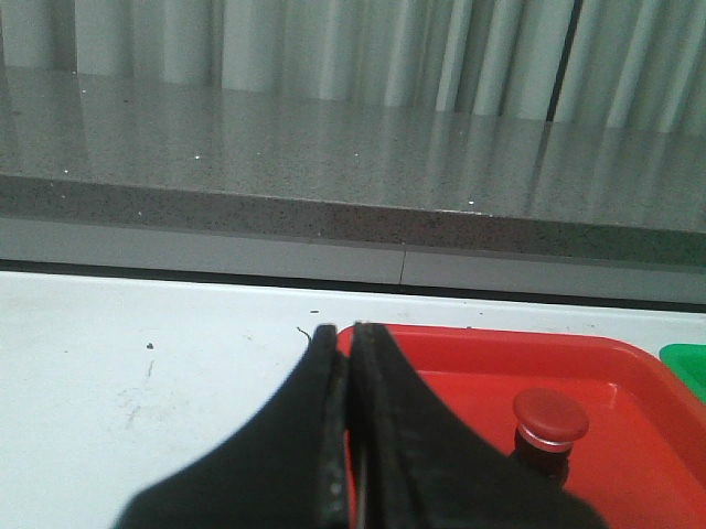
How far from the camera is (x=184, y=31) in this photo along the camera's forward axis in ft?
3.397

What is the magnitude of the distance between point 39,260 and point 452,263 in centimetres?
41.1

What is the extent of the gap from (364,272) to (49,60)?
0.866 meters

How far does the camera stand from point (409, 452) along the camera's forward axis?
0.070m

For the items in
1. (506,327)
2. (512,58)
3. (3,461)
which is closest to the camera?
(3,461)

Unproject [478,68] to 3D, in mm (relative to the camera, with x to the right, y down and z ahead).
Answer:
(258, -355, 1128)

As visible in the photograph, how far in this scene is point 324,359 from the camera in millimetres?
102

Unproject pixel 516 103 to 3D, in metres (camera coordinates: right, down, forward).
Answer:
(0.346, -0.291, 1.153)

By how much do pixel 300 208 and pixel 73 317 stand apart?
0.712 ft

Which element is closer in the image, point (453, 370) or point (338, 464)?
point (338, 464)

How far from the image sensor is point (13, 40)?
102.1 cm

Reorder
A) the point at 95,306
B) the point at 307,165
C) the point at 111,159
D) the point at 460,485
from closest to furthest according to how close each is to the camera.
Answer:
the point at 460,485, the point at 95,306, the point at 111,159, the point at 307,165

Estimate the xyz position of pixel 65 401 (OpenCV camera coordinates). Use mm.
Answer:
(-194, 109, 367)

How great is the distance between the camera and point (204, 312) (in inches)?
19.36

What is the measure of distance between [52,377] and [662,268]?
0.571 metres

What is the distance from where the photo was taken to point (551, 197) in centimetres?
60.7

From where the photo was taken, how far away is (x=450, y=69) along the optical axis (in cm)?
110.0

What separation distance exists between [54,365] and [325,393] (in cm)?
38.7

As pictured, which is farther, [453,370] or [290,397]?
[453,370]

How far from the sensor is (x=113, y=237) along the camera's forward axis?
0.525 m

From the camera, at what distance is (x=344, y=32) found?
3.515ft

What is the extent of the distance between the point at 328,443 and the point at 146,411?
0.334 m

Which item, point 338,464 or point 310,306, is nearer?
point 338,464
